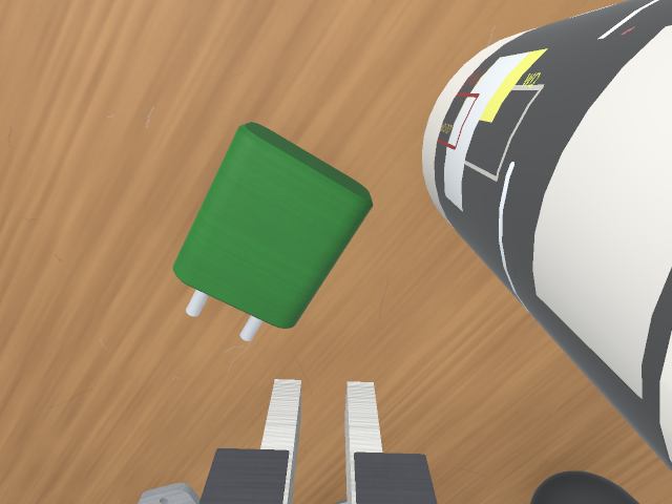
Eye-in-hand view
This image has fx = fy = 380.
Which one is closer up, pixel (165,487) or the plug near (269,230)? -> the plug near (269,230)
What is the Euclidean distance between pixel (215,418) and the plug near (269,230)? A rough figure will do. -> 0.10 m
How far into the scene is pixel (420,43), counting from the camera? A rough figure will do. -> 0.10 m
